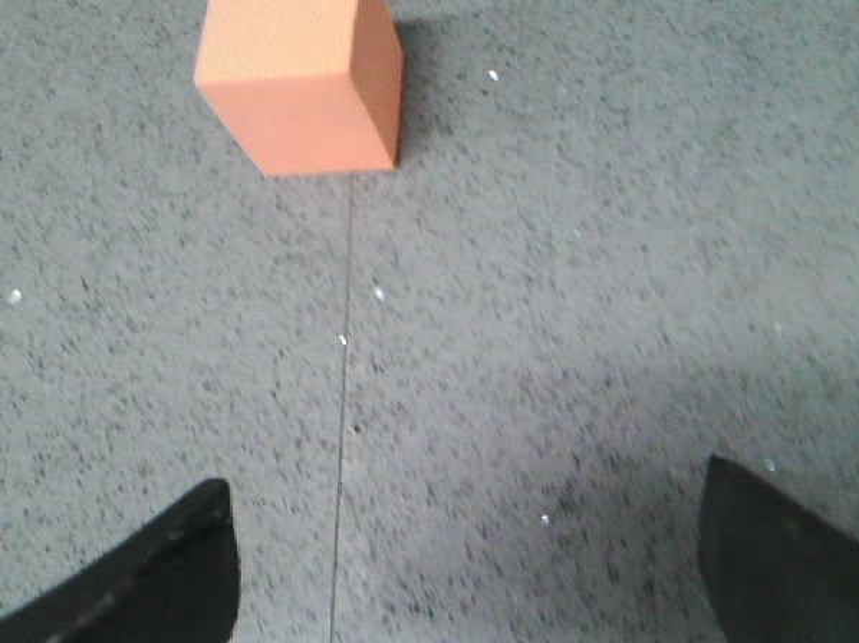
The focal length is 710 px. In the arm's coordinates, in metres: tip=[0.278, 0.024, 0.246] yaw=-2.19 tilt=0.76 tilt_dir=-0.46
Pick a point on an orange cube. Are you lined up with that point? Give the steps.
Orange cube: at (298, 75)
Spot straight below the gripper: (534, 573)
Gap right in the picture ~ -0.070 m
Gap up in the picture ~ 0.167 m
Picture right, in the arm's axes = (cos(yaw), sin(yaw)) = (cos(-2.19), sin(-2.19)) = (-0.580, -0.814)
Picture up, in the arm's axes = (-sin(yaw), cos(yaw)) = (0.814, -0.580)
Move = gap right * picture right + gap up * picture up = -0.070 * (-0.580, -0.814) + 0.167 * (0.814, -0.580) = (0.177, -0.040) m
Goal = tip + move = (0.278, 0.024) + (0.177, -0.040) = (0.455, -0.016) m
Distance to move = sqrt(0.177**2 + (-0.040)**2) = 0.181 m
Lined up (within 0.02 m)? 0.181 >= 0.02, so no
